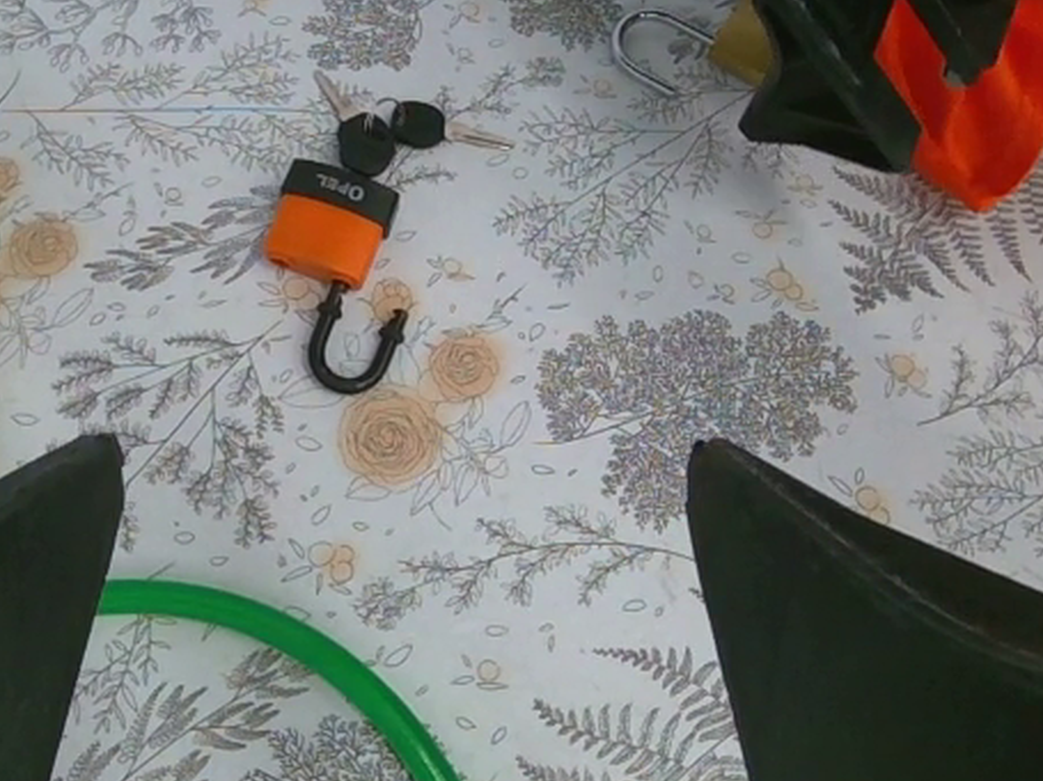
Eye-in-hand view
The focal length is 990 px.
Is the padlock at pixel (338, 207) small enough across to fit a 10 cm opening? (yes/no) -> Yes
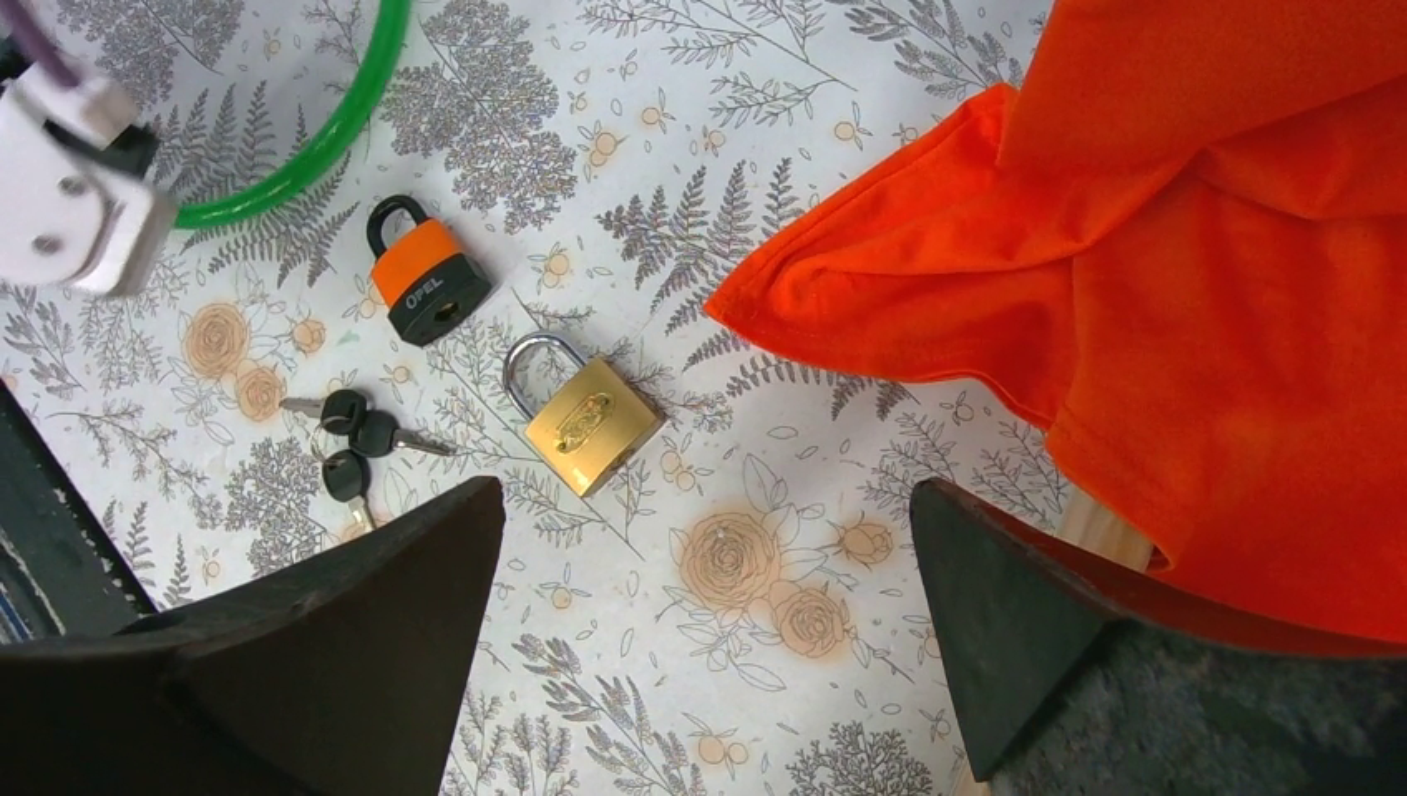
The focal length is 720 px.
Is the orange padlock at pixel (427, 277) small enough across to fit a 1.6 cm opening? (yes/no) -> No
